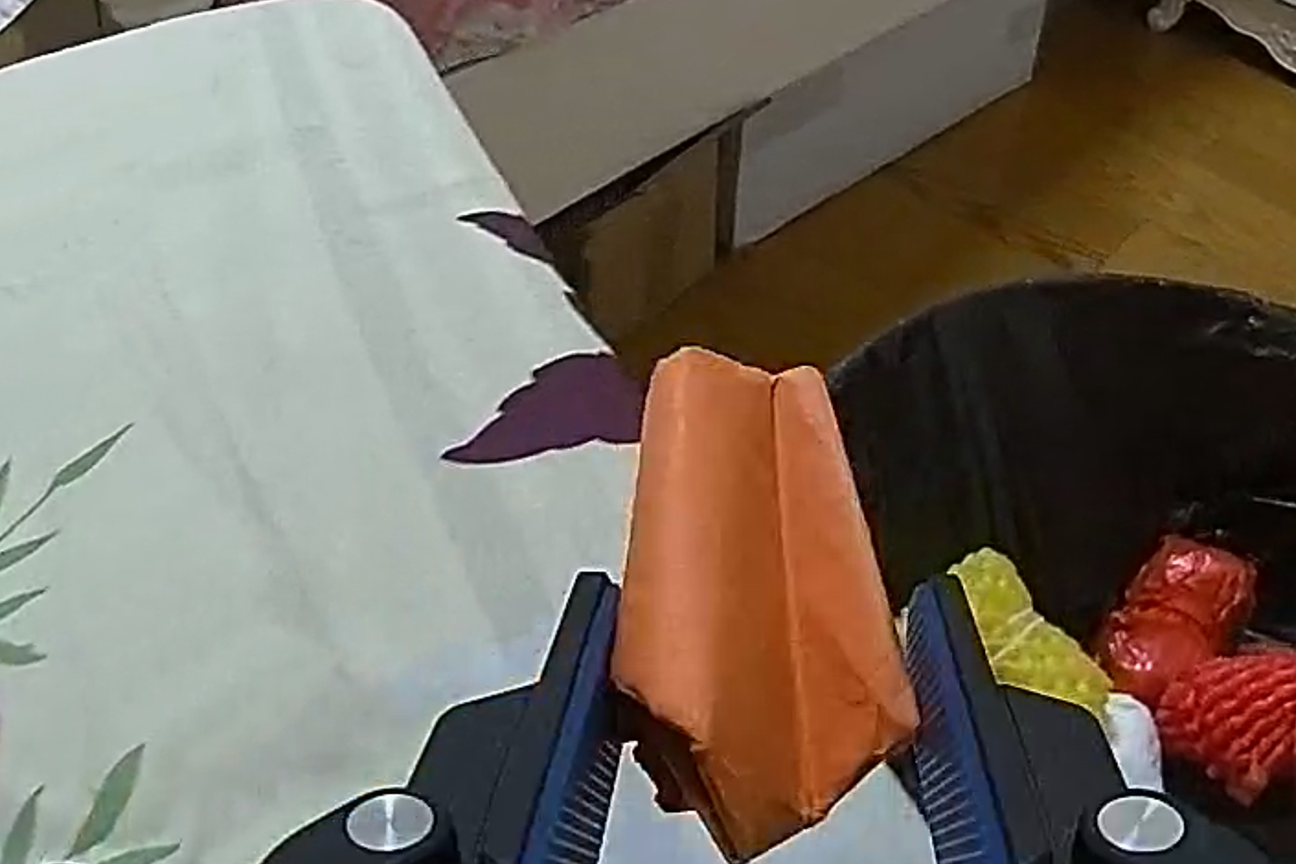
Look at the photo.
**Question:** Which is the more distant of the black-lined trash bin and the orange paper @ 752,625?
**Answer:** The black-lined trash bin.

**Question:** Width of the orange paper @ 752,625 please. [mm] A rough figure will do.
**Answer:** Approximately 26 millimetres.

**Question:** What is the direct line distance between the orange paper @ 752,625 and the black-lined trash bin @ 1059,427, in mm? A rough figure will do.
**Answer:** Approximately 302 millimetres.

